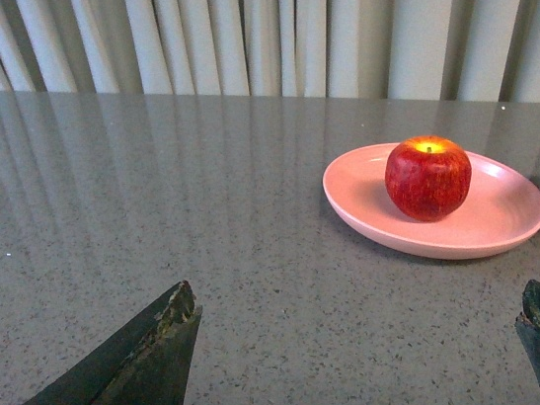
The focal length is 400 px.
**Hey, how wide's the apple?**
About 6.8 centimeters.

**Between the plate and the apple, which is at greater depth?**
The plate.

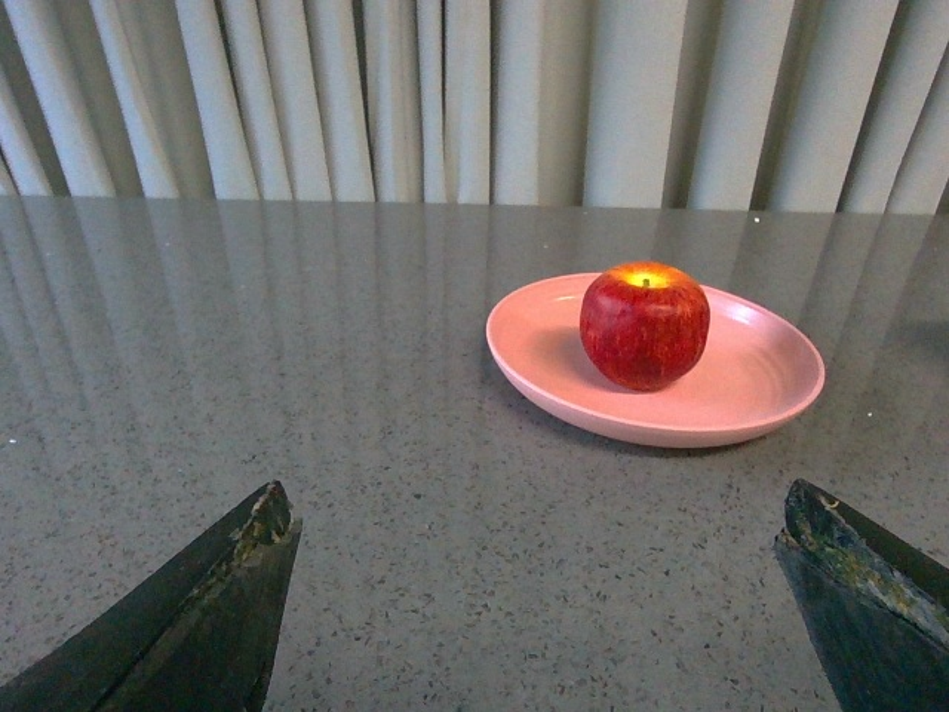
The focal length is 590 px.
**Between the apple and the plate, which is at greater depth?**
The plate.

